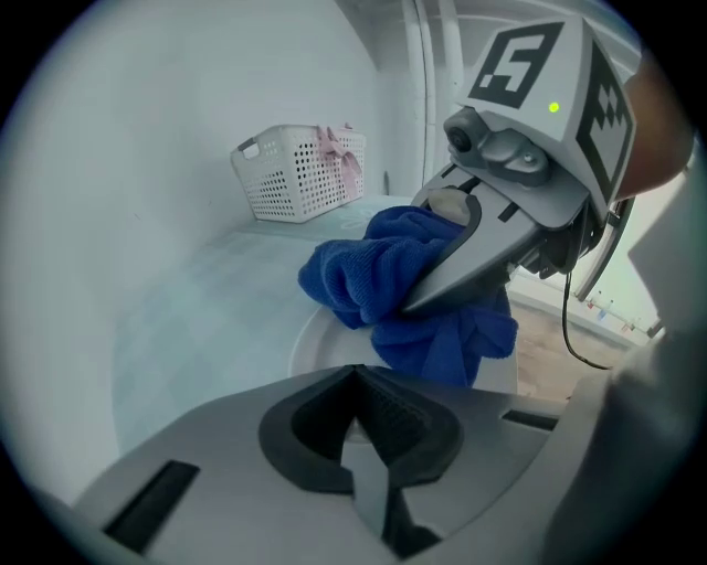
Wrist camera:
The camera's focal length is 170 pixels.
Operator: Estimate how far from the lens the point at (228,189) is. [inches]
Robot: Estimated at 14.1 inches.
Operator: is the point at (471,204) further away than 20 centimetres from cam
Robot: No.
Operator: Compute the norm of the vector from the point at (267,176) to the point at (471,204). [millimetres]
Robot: About 410 millimetres, straight-line.
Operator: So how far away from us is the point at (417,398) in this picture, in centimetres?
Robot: Around 6.1 centimetres.
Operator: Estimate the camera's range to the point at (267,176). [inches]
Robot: About 12.6 inches.
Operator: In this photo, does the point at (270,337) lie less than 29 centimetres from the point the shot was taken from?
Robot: Yes.
